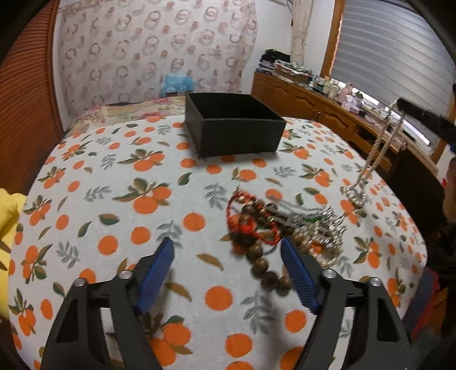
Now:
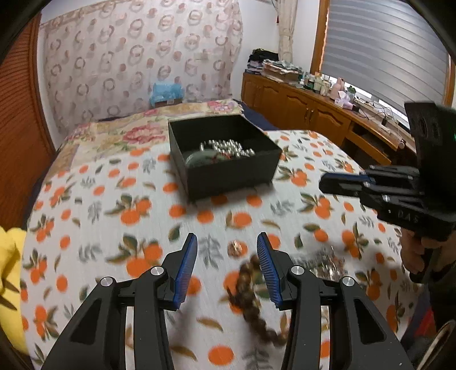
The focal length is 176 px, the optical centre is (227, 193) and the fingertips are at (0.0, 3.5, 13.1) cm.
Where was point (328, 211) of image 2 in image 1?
[327, 181]
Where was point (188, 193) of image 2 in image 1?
[199, 151]
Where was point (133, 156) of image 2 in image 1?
[150, 122]
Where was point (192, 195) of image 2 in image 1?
[203, 153]
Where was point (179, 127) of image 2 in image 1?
[198, 97]
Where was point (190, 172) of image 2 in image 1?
[206, 125]
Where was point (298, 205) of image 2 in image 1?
[300, 172]
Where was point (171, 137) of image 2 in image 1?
[187, 107]
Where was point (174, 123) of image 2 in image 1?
[193, 94]
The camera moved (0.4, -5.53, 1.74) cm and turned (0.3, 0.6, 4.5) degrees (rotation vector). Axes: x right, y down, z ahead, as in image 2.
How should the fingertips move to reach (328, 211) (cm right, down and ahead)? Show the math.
Match in image 1: (327, 181)
Lens distortion: too large to triangulate
Estimated depth ≈ 22.7 cm
Right of the camera ≈ 14.8 cm
Down from the camera ≈ 2.5 cm
Offset = (right, down, depth) - fingertips = (14.8, 2.5, 22.7) - (0.0, 3.5, 13.1) = (14.8, -1.0, 9.6) cm
Would the fingertips close on that exact spot? no
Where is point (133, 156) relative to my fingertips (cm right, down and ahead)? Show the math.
Match in image 1: (150, 122)
Lens distortion: too large to triangulate
Estimated depth ≈ 26.9 cm
Right of the camera ≈ -16.3 cm
Down from the camera ≈ -6.5 cm
Offset = (right, down, depth) - fingertips = (-16.3, -6.5, 26.9) - (0.0, 3.5, 13.1) = (-16.3, -10.0, 13.8) cm
Would the fingertips close on that exact spot? no
